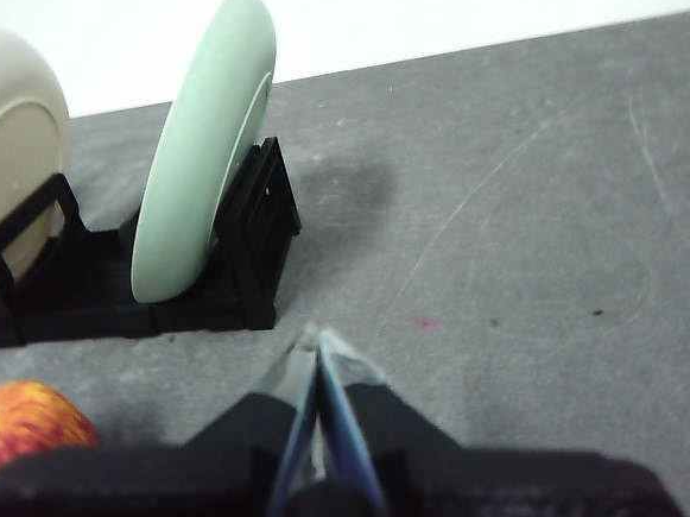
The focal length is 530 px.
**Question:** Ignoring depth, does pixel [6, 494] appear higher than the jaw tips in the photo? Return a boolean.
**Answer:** False.

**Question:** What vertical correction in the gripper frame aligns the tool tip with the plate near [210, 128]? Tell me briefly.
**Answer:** Shift 3.0 cm up.

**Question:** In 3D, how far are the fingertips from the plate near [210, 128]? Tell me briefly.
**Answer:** The plate near [210, 128] is 14.8 cm away.

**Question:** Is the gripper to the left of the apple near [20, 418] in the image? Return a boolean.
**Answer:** false

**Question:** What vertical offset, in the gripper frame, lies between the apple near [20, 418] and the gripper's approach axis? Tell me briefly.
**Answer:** Target offset 7.4 cm down.

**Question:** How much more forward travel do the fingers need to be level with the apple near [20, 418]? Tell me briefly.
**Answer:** Around 6.2 cm to go.

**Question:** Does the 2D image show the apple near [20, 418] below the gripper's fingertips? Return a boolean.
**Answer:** True.

